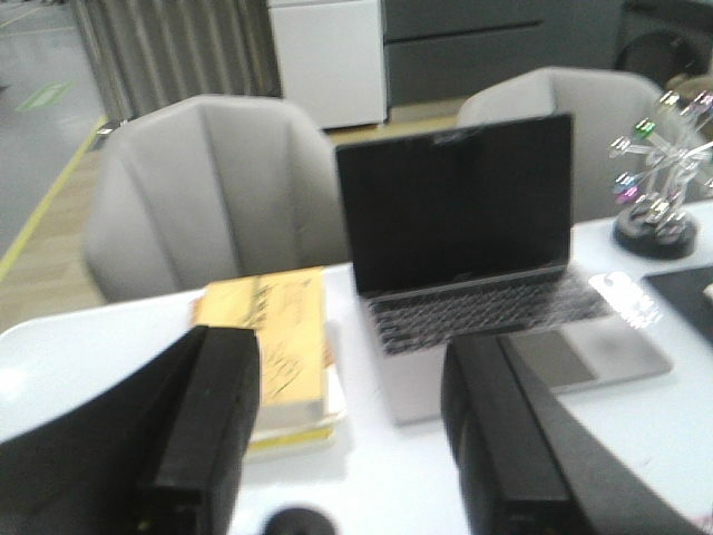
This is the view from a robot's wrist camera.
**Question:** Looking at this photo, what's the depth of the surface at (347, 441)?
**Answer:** It's about 54.7cm away.

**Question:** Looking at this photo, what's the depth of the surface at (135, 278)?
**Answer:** It's about 92.9cm away.

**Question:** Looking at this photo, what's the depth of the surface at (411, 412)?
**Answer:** It's about 55.8cm away.

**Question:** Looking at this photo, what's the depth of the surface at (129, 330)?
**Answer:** It's about 71.8cm away.

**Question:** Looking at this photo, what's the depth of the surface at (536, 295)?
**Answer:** It's about 69.5cm away.

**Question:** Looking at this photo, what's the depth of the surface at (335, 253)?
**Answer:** It's about 104.4cm away.

